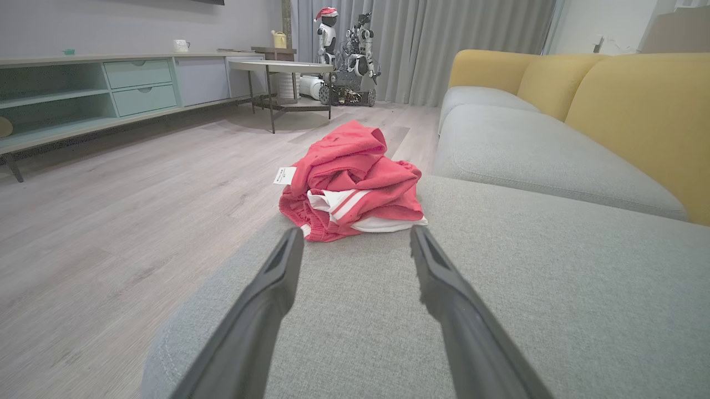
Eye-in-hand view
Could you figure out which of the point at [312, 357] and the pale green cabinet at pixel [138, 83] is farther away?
The pale green cabinet at pixel [138, 83]
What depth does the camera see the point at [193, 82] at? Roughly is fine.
Approx. 1.9 metres
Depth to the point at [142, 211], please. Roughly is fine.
Approx. 1.0 metres
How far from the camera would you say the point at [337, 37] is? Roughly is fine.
Approx. 3.5 metres
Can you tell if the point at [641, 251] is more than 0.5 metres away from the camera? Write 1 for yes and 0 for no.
0
